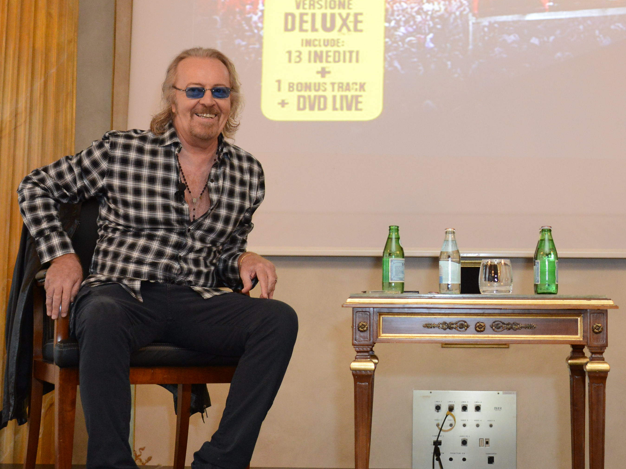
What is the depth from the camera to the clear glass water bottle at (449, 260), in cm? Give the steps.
Edges: (449, 228), (449, 293)
True span across the view ≈ 17.2 cm
Span in pixels = 293 − 228 = 65 px
Focal length ≈ 970 px
Depth = focal length × true span / span in pixels = 970 × 17.2 / 65 = 256.7 cm
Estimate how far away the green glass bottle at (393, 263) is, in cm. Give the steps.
Edges: (393, 225), (393, 292)
True span across the view ≈ 18.5 cm
Span in pixels = 292 − 225 = 67 px
Depth = focal length × true span / span in pixels = 970 × 18.5 / 67 = 267.8 cm
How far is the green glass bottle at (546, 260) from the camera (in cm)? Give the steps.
Edges: (545, 226), (546, 294)
True span across the view ≈ 18.5 cm
Span in pixels = √((546 − 545)² + (294 − 226)²) = 68 px
Depth = focal length × true span / span in pixels = 970 × 18.5 / 68 = 263.9 cm
